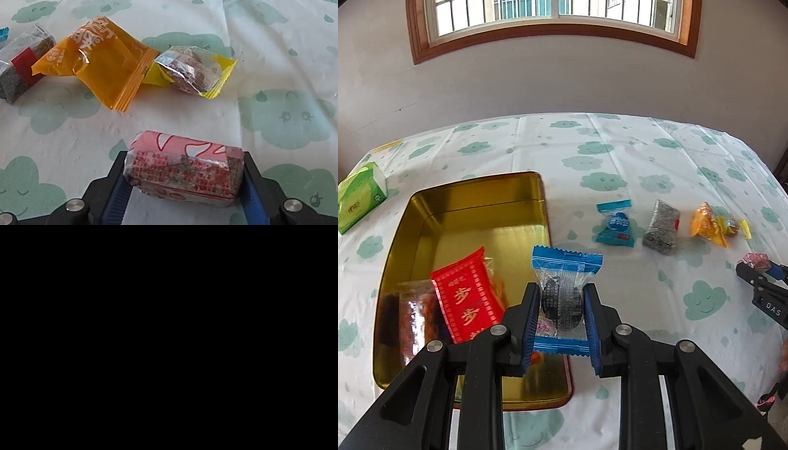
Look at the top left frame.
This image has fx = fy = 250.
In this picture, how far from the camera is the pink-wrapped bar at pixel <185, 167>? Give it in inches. roughly 3.8 inches
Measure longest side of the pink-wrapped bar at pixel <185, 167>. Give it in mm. roughly 48 millimeters
